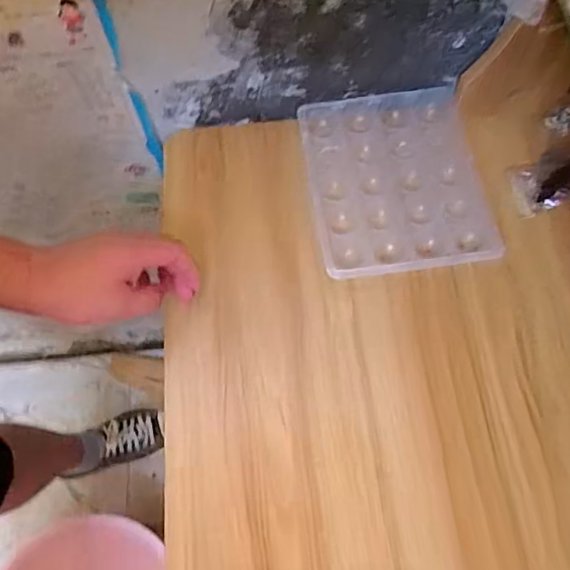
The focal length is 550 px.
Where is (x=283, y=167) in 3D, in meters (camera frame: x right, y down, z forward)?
(-0.002, -0.121, 0.568)

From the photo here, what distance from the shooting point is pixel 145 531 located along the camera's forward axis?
1021 millimetres

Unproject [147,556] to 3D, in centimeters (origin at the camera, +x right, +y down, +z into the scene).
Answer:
(-24.7, 48.7, 99.3)

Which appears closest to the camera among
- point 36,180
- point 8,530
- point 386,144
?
point 386,144

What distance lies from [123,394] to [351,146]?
872 mm

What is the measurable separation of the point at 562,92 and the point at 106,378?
3.425 feet

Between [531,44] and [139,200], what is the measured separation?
1.590 feet

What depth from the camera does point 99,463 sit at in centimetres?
113.7

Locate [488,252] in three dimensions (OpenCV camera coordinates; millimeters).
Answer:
(193, -31, 525)

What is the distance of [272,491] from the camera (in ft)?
1.539

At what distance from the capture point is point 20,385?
4.017ft

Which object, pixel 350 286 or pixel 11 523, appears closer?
pixel 350 286

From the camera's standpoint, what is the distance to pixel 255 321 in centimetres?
52.3

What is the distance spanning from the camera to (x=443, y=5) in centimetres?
49.9

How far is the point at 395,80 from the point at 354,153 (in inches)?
3.45

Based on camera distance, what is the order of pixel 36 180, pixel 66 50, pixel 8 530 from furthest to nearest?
pixel 8 530 > pixel 36 180 > pixel 66 50

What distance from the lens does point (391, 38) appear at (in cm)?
53.4

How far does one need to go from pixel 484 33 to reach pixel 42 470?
0.901 m

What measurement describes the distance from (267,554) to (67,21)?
47.3 cm

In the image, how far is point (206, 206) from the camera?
563mm

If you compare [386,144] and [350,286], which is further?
[386,144]

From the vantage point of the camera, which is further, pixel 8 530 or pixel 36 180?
pixel 8 530

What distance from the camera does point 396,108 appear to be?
0.597m
